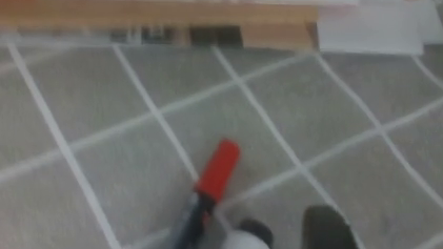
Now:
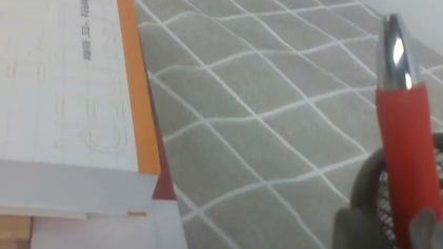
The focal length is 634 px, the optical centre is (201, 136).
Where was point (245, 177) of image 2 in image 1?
out of view
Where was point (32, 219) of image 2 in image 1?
[316, 7]
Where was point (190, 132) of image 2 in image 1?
out of view
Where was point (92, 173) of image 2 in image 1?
out of view
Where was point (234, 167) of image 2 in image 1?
out of view
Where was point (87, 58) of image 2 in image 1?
out of view
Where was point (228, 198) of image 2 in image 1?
out of view
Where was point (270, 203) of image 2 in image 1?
out of view
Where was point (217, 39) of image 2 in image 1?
out of view
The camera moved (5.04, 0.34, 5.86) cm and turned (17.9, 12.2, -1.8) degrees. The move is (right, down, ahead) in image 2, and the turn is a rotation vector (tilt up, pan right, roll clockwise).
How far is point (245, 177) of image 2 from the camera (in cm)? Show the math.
Match in image 1: out of view, so can't triangulate
Depth ~ 29.4 cm
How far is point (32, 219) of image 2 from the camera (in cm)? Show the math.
Match in image 1: (316, 7)
Lens distortion: small
Without the rotation = (316, 7) rotated by (-17.9, -12.2, 1.8) degrees = (179, 210)
Shift in x = 179 - 32 = 147 px
Pixels from centre = 179 - 201 = -22 px
Depth = (focal length * move right - pixels from centre * move ahead) / shift = (634 * 5.04 - (-22) * 5.86) / 147 = (3195.36 - (-128.92)) / 147 = 3324.28 / 147 = 22.6 cm
